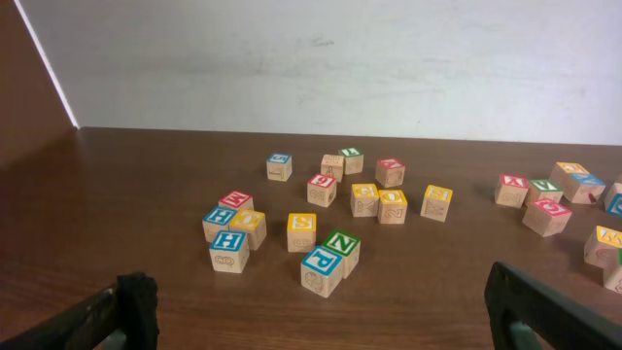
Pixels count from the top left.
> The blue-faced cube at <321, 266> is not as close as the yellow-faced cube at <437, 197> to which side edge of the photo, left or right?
Right
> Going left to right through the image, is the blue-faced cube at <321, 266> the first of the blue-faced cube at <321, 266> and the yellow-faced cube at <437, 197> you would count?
Yes
